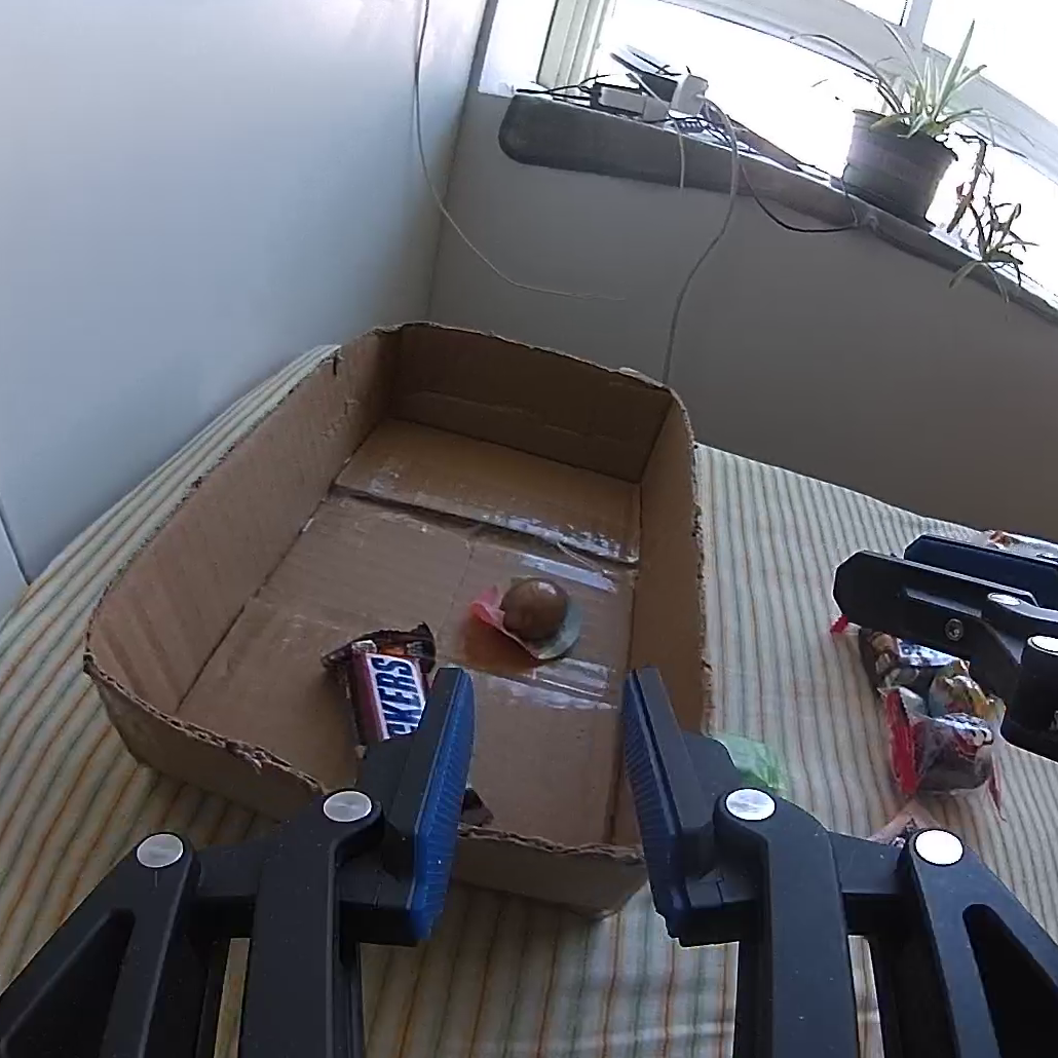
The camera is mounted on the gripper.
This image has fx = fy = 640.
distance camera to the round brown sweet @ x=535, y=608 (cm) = 25
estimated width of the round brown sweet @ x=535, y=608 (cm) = 3
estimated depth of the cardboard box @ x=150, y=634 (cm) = 17
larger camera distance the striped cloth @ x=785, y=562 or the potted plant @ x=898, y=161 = potted plant
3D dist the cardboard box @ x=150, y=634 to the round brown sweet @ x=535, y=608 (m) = 0.14
